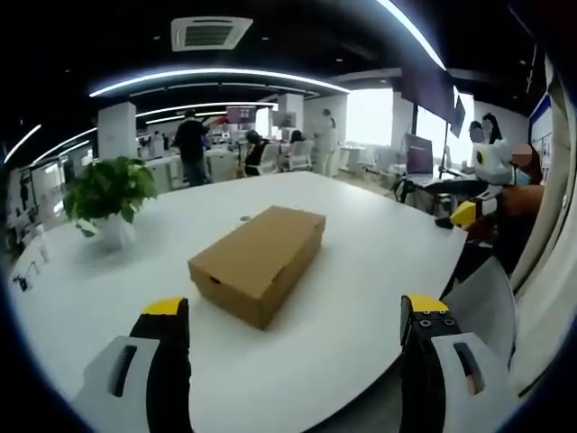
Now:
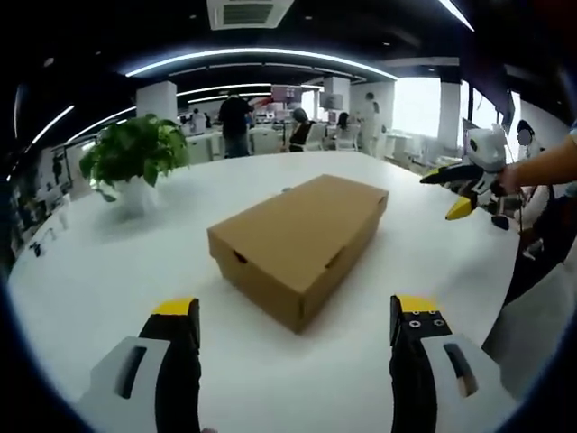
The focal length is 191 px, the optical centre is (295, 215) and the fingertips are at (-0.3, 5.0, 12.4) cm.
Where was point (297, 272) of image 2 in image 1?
[255, 285]
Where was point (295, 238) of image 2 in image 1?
[251, 263]
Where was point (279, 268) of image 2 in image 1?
[242, 284]
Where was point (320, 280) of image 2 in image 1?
[270, 290]
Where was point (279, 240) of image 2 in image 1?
[240, 265]
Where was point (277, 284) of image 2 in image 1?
[242, 295]
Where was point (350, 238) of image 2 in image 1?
[290, 258]
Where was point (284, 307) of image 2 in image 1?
[249, 311]
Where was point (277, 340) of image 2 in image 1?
[246, 337]
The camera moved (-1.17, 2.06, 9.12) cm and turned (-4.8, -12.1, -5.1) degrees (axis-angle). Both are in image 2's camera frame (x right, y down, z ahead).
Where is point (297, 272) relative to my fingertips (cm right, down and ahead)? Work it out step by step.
Same point in image 1: (255, 285)
Lens distortion: small
Corrected for the turn = (255, 285) rotated by (4.8, 12.1, 5.1) degrees = (291, 264)
Parallax in y = 264 - 272 = -8 px, too small to triangulate
Depth by eye ~ 17.1 cm
Right of the camera ~ 0.2 cm
Down from the camera ~ 5.3 cm
From the fingertips = (right, down, depth) - fingertips = (0.2, 5.3, 17.1) - (-0.3, 5.0, 12.4) = (0.5, 0.3, 4.7) cm
Between the fingers? no
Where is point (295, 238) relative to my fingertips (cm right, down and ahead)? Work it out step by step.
Same point in image 1: (251, 263)
Lens distortion: small
Corrected for the turn = (251, 263) rotated by (4.8, 12.1, 5.1) degrees = (289, 243)
Parallax in x = 289 - 295 = -6 px, too small to triangulate
Depth by eye ~ 21.7 cm
Right of the camera = (x - centre x) * depth / focal length = (295 - 295) * 21.7 / 191 = 0.0 cm
Down from the camera = (y - centre y) * depth / focal length = (238 - 215) * 21.7 / 191 = 2.6 cm
From the fingertips = (right, down, depth) - fingertips = (0.0, 2.6, 21.7) - (-0.3, 5.0, 12.4) = (0.3, -2.4, 9.3) cm
Between the fingers? no
